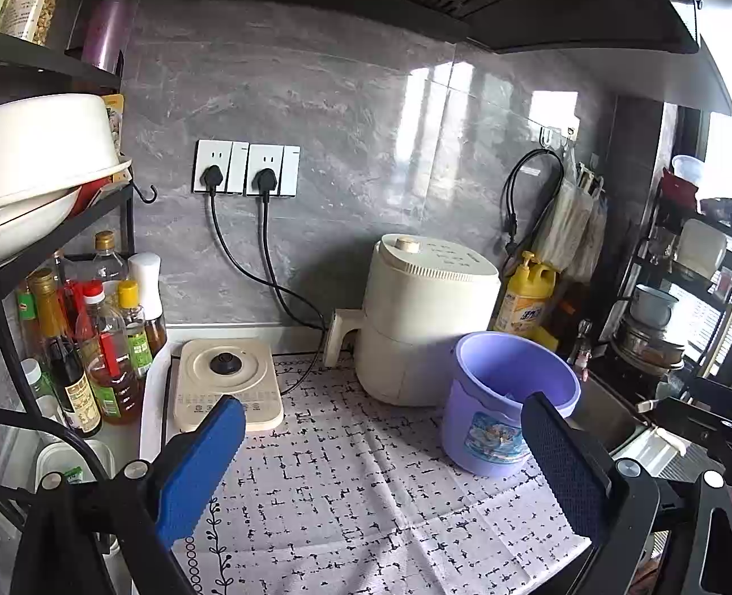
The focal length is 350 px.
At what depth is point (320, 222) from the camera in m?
0.618

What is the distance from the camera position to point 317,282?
670mm

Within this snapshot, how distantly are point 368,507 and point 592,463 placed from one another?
39.8cm

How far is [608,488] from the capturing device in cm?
6.0

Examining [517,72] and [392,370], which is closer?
[392,370]

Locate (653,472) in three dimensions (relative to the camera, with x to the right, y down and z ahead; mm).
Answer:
(559, 346, 442)

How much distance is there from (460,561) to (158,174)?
27.82 inches

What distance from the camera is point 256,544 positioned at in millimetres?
312

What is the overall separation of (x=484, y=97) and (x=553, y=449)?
2.366ft

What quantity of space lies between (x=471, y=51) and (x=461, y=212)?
0.352m

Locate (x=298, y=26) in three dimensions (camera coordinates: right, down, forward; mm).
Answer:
(-118, -447, 440)

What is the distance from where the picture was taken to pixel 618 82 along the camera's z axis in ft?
2.006

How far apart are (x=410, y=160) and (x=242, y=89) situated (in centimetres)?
33.4

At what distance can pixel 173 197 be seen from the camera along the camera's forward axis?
50.1 cm

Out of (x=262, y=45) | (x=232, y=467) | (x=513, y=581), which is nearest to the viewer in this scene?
(x=513, y=581)

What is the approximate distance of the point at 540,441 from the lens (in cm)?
9.4

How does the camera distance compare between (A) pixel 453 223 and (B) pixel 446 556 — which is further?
(A) pixel 453 223

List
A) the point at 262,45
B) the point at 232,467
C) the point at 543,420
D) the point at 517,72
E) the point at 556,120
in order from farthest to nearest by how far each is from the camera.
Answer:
the point at 556,120 → the point at 517,72 → the point at 262,45 → the point at 232,467 → the point at 543,420

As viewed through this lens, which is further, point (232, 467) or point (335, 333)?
point (335, 333)

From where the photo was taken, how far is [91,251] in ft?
1.525

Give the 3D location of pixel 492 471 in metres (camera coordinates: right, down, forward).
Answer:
(0.181, 0.253, 0.438)

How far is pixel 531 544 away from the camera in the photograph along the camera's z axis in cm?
33.9

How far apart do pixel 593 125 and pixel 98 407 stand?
49.62 inches
